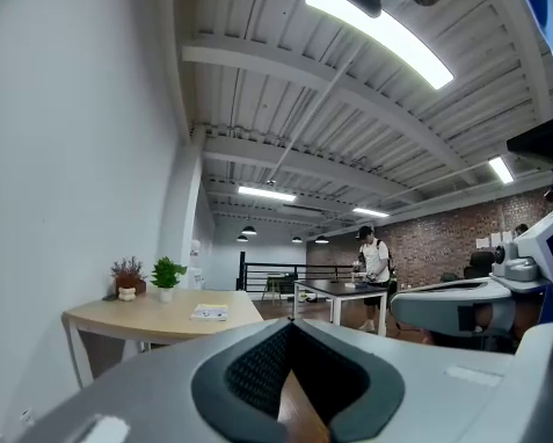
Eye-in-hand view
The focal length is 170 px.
Which of the surface at 155,137 and the surface at 217,151 is the camera farther from?
The surface at 217,151
Please report the distance between the lens and the surface at 212,183.
About 4.46 m
I want to know how far the surface at 304,168 is from the camera.
About 2.98 m
I'd like the distance from the camera to the surface at 404,224.
About 4.63 m
